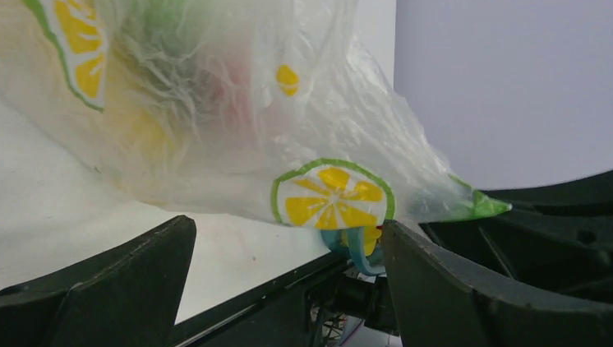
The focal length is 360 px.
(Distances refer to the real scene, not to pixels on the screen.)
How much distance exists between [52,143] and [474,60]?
76.4cm

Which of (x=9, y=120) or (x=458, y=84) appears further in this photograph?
(x=458, y=84)

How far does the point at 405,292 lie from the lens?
0.113m

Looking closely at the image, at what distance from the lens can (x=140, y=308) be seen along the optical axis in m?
0.098

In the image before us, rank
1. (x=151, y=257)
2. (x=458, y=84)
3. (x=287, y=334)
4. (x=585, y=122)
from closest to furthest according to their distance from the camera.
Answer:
(x=151, y=257) → (x=287, y=334) → (x=585, y=122) → (x=458, y=84)

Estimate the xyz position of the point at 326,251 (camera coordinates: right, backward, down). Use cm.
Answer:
(3.3, -58.7, 12.9)

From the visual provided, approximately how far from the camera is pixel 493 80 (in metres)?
0.736

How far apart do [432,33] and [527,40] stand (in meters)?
0.185

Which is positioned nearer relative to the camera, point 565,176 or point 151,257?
point 151,257

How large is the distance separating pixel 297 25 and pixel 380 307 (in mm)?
483

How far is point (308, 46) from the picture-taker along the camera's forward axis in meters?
0.144

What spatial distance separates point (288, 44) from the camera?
14.2 cm

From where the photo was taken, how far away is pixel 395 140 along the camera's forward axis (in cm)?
16.3

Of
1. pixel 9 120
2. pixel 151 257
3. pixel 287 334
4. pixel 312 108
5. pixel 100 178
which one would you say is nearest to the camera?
pixel 151 257

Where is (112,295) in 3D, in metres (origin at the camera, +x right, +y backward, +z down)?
(-0.047, -0.082, 0.029)

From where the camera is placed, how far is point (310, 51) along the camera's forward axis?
14.4cm

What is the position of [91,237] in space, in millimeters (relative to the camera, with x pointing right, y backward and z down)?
(-169, -271, 50)

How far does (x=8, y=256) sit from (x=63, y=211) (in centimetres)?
4.3

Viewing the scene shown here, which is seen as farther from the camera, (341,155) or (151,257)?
(341,155)

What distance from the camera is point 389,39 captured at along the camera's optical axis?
0.762m

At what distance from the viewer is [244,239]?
16.49 inches

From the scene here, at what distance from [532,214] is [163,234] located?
0.173m

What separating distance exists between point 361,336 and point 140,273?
722 millimetres
